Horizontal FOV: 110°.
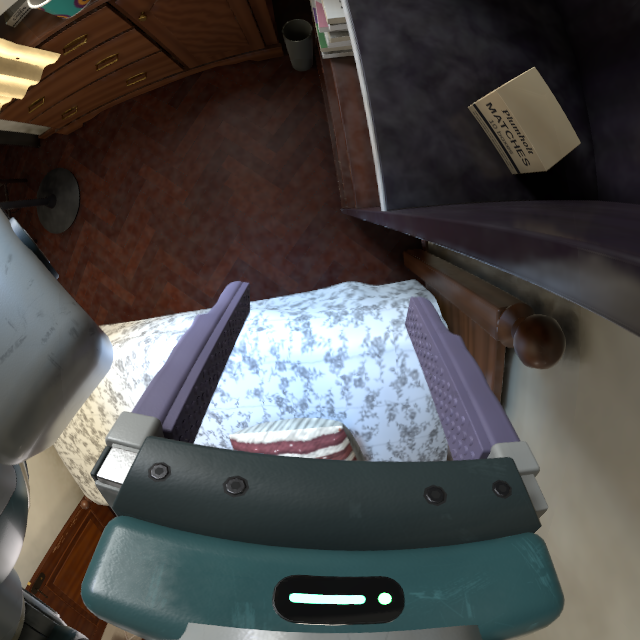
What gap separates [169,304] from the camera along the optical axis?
1.480 meters

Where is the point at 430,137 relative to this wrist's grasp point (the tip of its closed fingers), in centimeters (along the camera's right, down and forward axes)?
(12.3, -20.3, 16.2)

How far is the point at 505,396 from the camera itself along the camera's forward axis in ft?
2.568

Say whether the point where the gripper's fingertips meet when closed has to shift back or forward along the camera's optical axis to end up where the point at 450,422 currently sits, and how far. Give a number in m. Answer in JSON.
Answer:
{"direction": "back", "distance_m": 0.069}

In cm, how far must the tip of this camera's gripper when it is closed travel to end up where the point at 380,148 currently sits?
25.9

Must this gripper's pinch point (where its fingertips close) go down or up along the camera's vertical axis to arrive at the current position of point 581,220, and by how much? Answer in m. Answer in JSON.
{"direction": "up", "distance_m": 0.036}

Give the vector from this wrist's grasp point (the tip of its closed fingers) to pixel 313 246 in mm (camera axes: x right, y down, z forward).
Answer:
(-32, -304, 1220)

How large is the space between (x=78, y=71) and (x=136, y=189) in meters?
0.644

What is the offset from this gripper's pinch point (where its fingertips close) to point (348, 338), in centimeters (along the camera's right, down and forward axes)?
(7.3, 5.9, 73.4)

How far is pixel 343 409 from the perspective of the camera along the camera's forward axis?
0.935 meters

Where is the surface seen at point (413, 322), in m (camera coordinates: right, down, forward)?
(0.045, 0.001, 0.156)

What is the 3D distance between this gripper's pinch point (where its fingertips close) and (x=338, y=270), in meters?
1.272

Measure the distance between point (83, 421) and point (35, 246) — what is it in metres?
1.356

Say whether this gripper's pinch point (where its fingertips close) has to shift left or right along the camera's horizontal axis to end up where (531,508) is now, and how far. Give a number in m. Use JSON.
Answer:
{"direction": "right", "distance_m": 0.037}

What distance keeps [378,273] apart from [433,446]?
76.5 cm

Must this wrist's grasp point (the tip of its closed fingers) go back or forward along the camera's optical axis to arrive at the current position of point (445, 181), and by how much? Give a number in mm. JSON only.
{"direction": "forward", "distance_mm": 179}

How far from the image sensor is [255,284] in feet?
4.744

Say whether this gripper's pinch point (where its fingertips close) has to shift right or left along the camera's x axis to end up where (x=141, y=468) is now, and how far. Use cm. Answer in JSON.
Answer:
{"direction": "left", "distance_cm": 3.9}

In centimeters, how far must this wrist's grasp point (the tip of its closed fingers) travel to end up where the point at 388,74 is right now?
31.7

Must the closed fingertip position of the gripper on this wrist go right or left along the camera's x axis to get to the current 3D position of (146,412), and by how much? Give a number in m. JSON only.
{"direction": "left", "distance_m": 0.051}
